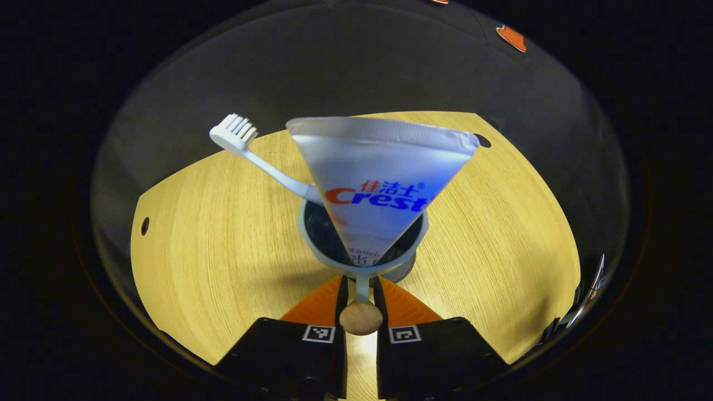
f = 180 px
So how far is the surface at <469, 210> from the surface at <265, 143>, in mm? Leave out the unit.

463

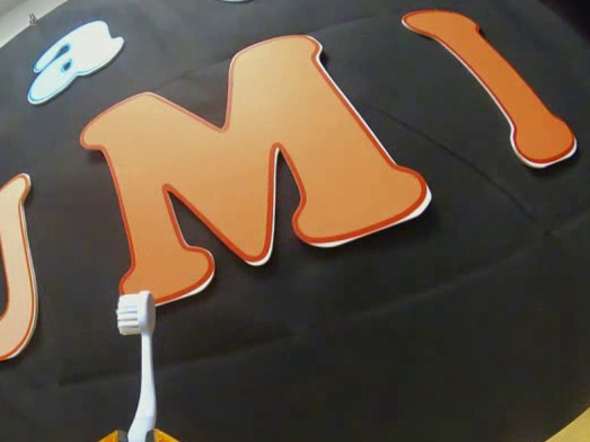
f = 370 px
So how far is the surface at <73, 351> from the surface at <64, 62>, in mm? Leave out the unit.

598

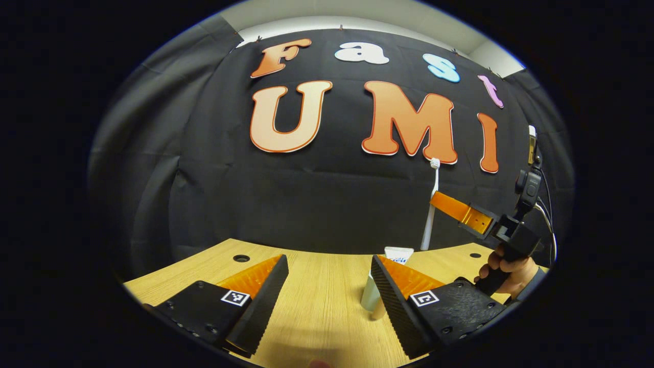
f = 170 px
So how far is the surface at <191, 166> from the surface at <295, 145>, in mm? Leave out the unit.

480

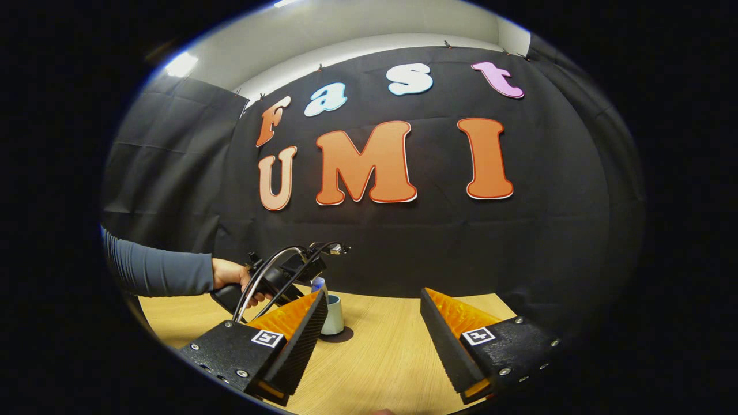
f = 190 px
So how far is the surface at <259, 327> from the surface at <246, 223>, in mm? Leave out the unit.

978

